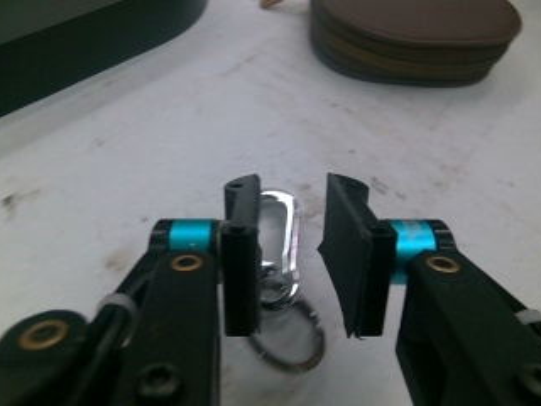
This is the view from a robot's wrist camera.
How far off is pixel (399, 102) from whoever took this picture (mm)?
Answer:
About 191 millimeters.
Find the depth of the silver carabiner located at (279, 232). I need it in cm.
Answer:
12.7 centimeters.
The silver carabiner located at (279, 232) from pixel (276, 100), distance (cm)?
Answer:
Close to 8.2 centimeters.
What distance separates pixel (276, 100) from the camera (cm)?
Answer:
Pixel (276, 100) sits about 18.2 centimeters away.
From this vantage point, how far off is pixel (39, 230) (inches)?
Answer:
5.1 inches, roughly.
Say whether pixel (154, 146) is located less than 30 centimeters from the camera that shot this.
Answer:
Yes
